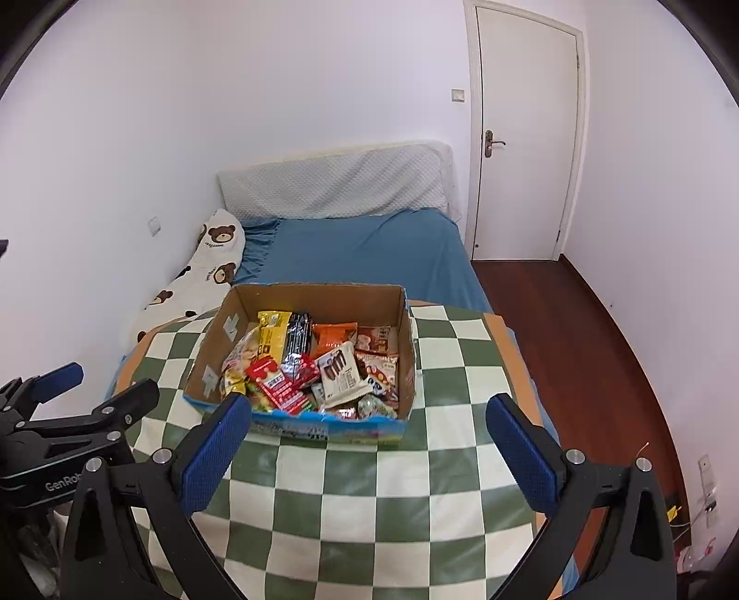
Question: How long would a straight line from the blue sheet near 370,249 to the cardboard box near 217,337 be?
A) 10.1 m
B) 2.3 m
C) 1.1 m
D) 4.9 m
Answer: C

Question: If I drew a straight line from the white door near 527,139 to pixel 199,119, how long would it be?
A) 1.5 m
B) 2.2 m
Answer: B

Question: What's the distance between the white biscuit pack near 342,374 and pixel 257,213?
A) 3.8 m
B) 1.8 m
C) 0.8 m
D) 8.1 m
Answer: B

Question: What's the as-the-crow-flies distance from pixel 216,524 to pixel 593,203?
A) 2.5 m
B) 1.2 m
Answer: A

Question: Compute the depth of pixel 257,213 in camera coordinates.
A) 1.8 m
B) 6.9 m
C) 0.9 m
D) 3.6 m
Answer: A

Question: From this vantage point, how far off is the white door near 527,139?
A) 1.0 m
B) 1.5 m
C) 0.7 m
Answer: B

Question: What's the camera depth reading for pixel 593,203?
A) 2.2 m
B) 1.5 m
Answer: B

Question: What distance is there between pixel 154,222 and pixel 275,436?
A) 1.4 m
B) 0.7 m
C) 1.0 m
Answer: A

